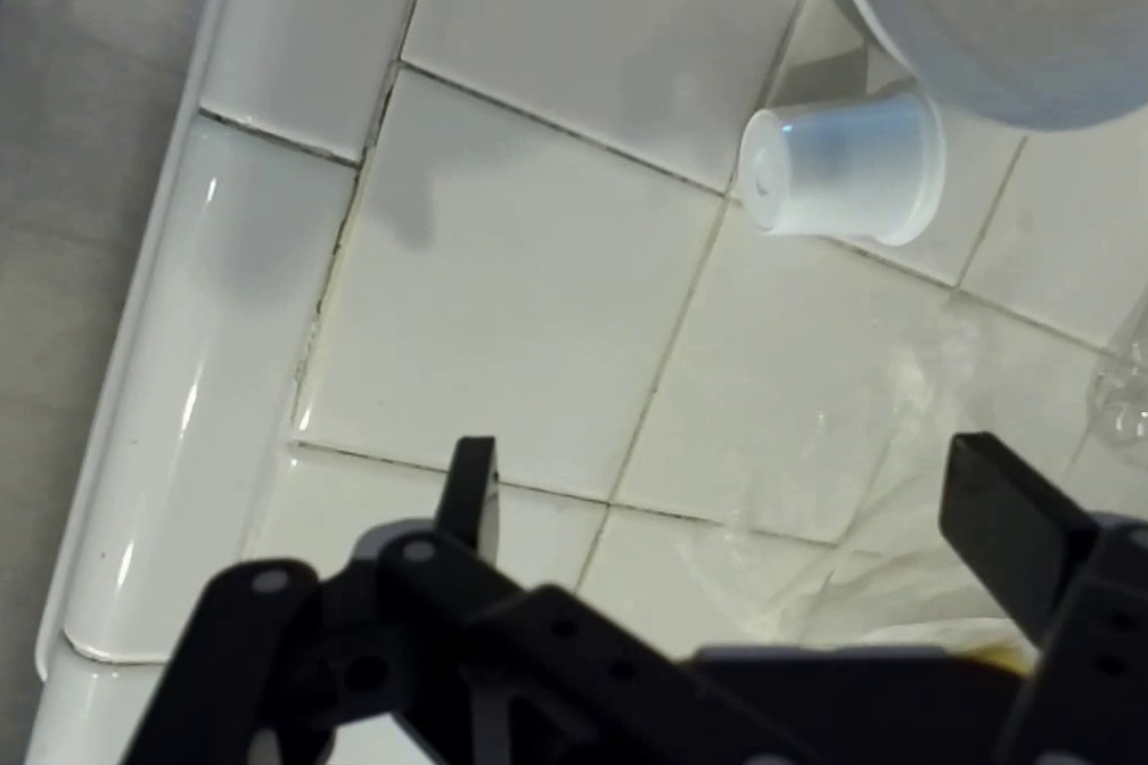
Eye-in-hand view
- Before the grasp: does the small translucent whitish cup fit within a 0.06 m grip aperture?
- yes
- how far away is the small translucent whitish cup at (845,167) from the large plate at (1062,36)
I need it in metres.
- Looks like 0.10 m.
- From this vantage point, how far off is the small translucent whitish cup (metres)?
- I'd estimate 0.24 m.
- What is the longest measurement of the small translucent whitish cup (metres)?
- It comes to about 0.06 m.
